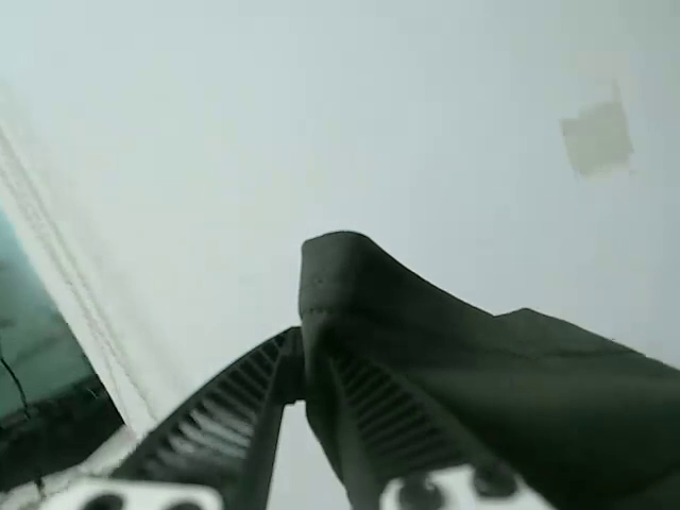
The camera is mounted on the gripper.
the spot at x=185, y=440 z distance from camera (m): 0.088
measured depth of the spot at x=370, y=183 (m): 0.450
camera-to-spot at x=352, y=139 distance (m): 0.439
distance camera to the spot at x=444, y=243 (m): 0.473
